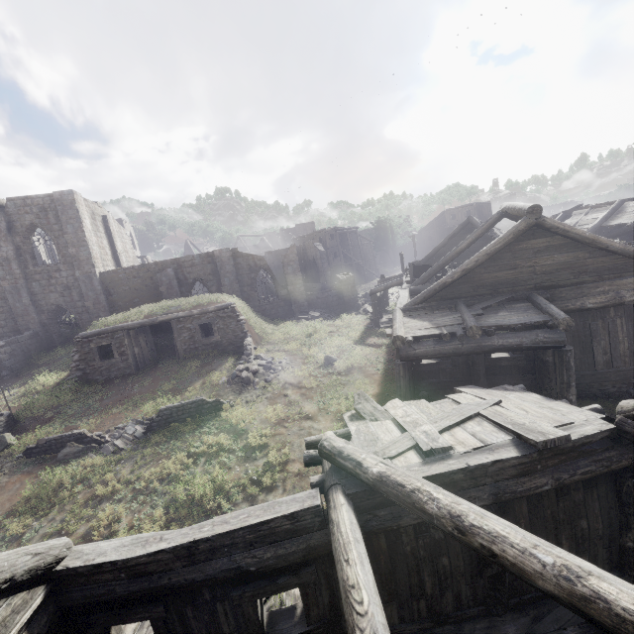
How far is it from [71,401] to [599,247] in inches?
908

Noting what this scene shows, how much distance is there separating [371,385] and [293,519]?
932 centimetres

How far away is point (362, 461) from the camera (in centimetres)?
478

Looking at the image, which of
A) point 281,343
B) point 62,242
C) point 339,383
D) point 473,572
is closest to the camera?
point 473,572

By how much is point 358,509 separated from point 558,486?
3.15m

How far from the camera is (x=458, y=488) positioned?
4.85 metres

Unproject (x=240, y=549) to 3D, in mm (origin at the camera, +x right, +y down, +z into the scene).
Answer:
(-1137, 3441, 4695)

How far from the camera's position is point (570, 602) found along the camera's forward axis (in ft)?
9.04

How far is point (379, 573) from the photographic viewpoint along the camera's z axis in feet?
16.8

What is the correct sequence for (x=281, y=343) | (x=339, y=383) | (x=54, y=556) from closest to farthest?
(x=54, y=556) → (x=339, y=383) → (x=281, y=343)

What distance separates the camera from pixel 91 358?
57.0 ft

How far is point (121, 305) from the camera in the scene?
24750mm

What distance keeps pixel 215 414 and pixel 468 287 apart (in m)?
11.2

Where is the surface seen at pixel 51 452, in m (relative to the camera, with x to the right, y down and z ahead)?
(-10.59, 5.39, 12.62)

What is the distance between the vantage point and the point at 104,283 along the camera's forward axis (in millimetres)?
24266

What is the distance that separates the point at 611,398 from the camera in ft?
34.2

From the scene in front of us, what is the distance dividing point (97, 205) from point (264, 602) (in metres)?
31.5

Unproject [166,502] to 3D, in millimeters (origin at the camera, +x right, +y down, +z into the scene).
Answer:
(-4542, 5621, 9594)

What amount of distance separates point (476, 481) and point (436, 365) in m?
7.38

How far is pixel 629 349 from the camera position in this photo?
10.2m

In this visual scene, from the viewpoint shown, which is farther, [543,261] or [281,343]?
[281,343]

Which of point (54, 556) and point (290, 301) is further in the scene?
point (290, 301)
